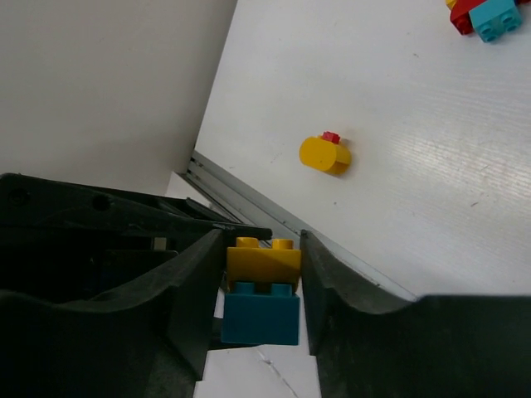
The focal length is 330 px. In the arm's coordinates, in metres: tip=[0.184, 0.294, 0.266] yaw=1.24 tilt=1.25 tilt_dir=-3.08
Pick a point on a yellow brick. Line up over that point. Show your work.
Yellow brick: pixel (251, 263)
Going straight down, the gripper lands at: (466, 250)
Error right in the image ~ 0.007 m (measured in the arm's xy plane; from this camera angle, the point appears left of the landing spot)
Error up in the image ~ -0.010 m
Image right, in the arm's axes = (cos(yaw), sin(yaw)) = (cos(1.24), sin(1.24)) = (0.325, 0.946)
Image up, in the arm's axes = (-sin(yaw), cos(yaw)) = (-0.946, 0.325)
Move = error right * image right + error up * image up = 0.007 * (0.325, 0.946) + (-0.010) * (-0.946, 0.325) = (0.012, 0.003) m
New position = tip + move = (0.184, 0.294) + (0.012, 0.003) = (0.196, 0.297) m
Length of the move = sqrt(0.012**2 + 0.003**2) = 0.012 m
Lined up to begin with (within 0.02 m)? 0.012 < 0.02, so yes
